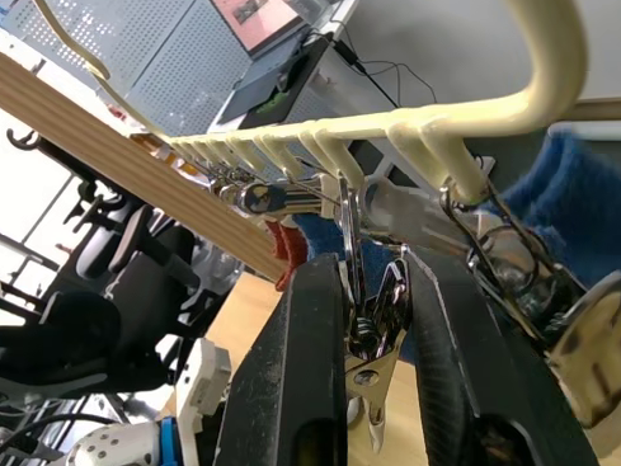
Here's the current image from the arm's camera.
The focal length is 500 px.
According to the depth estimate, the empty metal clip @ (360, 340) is 9.6cm from the camera.
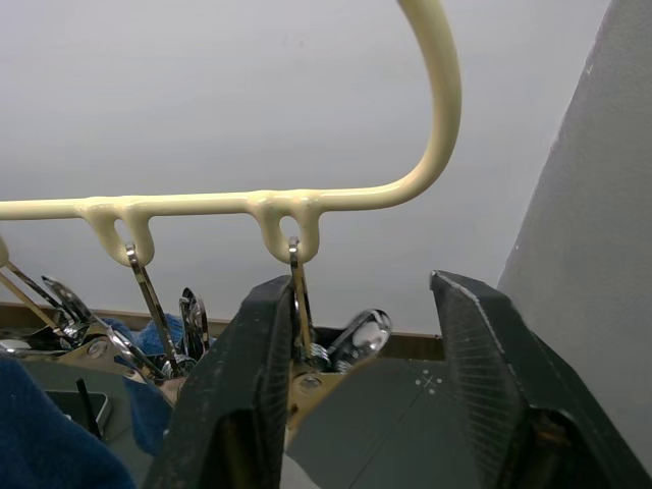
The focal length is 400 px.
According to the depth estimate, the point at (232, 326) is 7.7cm from the camera.
